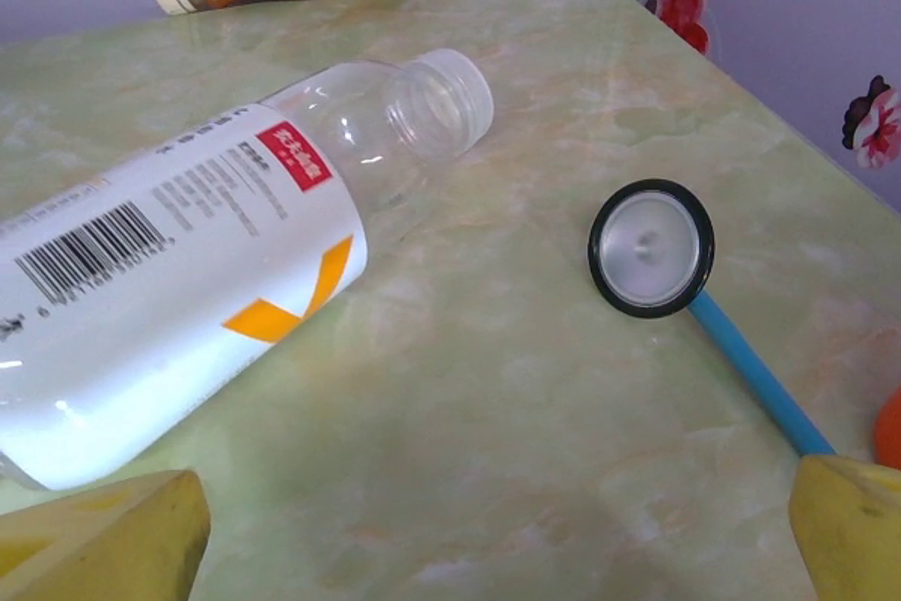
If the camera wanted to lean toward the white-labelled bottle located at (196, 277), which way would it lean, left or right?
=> left
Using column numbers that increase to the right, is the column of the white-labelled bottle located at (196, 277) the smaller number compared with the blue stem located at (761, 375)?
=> yes
